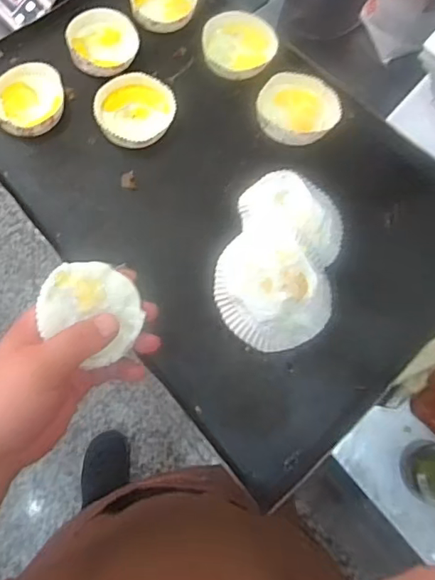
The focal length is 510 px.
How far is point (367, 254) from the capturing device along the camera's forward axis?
610 mm

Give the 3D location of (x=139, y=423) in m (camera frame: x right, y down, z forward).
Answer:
(-0.235, 0.356, 1.555)

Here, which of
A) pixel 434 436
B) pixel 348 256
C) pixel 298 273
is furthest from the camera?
pixel 434 436

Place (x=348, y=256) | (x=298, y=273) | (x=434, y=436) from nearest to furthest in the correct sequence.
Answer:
(x=298, y=273), (x=348, y=256), (x=434, y=436)

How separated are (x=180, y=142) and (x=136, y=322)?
0.897 ft

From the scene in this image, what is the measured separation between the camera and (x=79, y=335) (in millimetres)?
359

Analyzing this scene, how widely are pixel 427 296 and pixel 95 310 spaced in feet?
1.266

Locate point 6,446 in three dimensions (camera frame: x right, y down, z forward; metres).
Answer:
(-0.144, 0.101, 0.357)

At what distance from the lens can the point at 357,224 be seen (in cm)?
61.4

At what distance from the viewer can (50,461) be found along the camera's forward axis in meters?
1.506

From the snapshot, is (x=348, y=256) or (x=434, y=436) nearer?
(x=348, y=256)

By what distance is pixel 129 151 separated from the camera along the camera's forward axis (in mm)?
588

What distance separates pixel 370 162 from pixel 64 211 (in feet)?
1.161

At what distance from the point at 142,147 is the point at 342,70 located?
676 millimetres

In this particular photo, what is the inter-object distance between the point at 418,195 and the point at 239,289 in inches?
9.19

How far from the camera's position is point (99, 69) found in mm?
604

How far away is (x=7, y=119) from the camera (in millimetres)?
553

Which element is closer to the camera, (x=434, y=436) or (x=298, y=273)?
(x=298, y=273)

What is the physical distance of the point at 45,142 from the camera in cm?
58.6

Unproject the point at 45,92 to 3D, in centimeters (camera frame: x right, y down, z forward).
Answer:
(-21.1, -24.4, 57.5)

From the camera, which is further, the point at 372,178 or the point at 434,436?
the point at 434,436

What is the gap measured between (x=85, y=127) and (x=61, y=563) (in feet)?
1.443

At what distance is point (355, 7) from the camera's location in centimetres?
101.5
